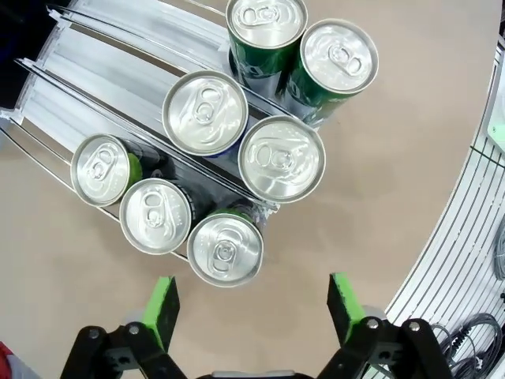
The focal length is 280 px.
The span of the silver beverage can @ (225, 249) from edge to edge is 5.3 cm.
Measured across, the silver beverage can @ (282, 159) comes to 5.1 cm.
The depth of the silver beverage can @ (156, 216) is 18.5 cm.
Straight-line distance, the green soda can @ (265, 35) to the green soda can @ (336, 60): 4.6 cm.
